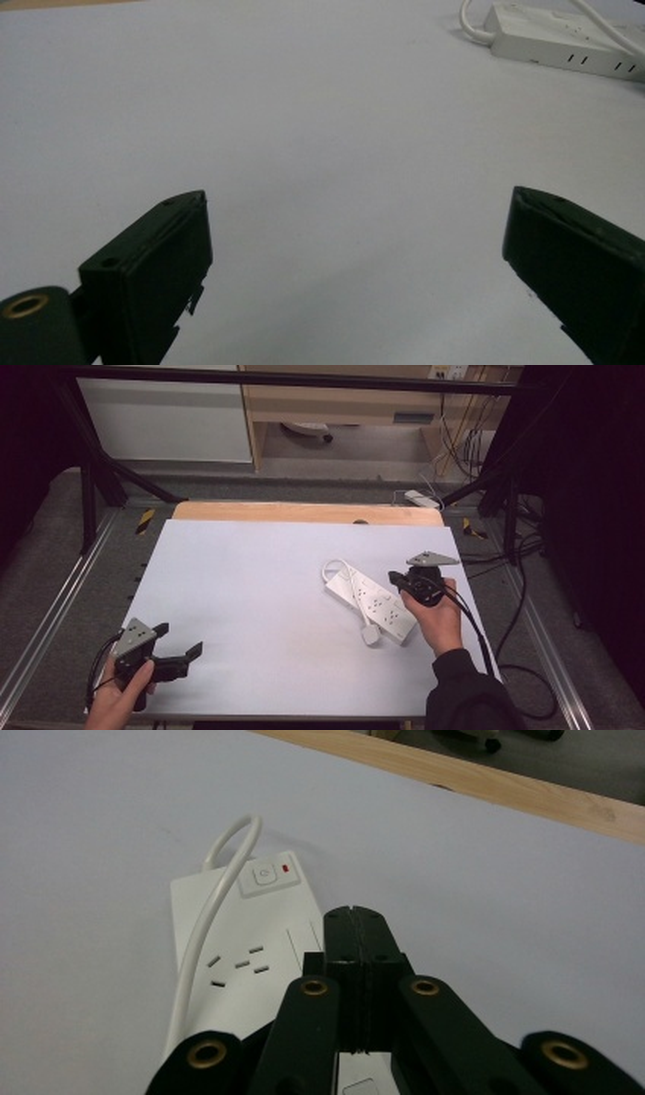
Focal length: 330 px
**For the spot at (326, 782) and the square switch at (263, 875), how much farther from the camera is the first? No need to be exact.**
11 centimetres farther.

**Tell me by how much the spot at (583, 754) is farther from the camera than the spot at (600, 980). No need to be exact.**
132 centimetres, approximately.

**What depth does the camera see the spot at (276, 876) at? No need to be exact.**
Around 21 centimetres.

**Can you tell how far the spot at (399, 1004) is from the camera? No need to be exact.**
7 centimetres or so.

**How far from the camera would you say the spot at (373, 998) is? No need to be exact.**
Roughly 8 centimetres from the viewpoint.

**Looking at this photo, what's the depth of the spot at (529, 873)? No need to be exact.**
Maybe 24 centimetres.

